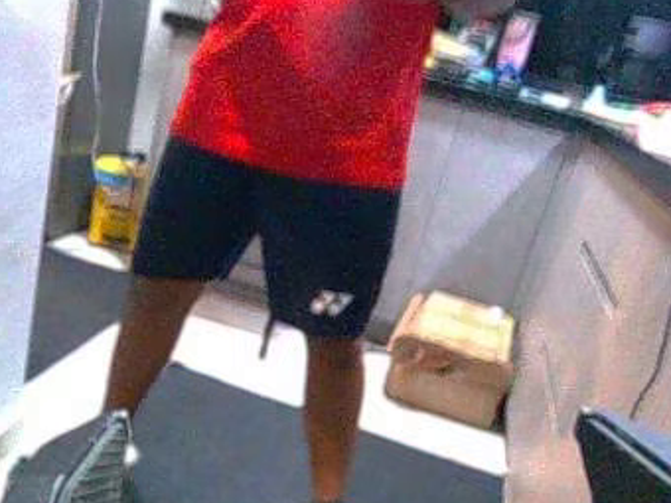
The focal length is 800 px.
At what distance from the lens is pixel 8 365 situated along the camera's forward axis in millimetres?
1343

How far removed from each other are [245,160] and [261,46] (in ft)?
0.524

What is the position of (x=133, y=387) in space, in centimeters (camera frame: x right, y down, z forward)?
(-35.9, 24.1, 137.3)

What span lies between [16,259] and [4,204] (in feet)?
0.383

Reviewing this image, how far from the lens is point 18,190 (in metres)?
1.236

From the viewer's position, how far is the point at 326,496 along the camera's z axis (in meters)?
1.388

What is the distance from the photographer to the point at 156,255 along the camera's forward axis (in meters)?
1.238

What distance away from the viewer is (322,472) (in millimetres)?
1383

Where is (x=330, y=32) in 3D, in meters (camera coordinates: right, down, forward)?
(-0.010, -0.292, 1.109)

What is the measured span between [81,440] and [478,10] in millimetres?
1145

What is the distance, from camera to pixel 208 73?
118.3 cm

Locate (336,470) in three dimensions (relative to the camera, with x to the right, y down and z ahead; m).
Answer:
(0.001, 0.386, 1.381)

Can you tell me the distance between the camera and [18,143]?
1.204m

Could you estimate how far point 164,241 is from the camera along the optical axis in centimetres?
123.0

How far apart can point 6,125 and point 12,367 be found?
0.448m

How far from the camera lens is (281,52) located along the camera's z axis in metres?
1.127
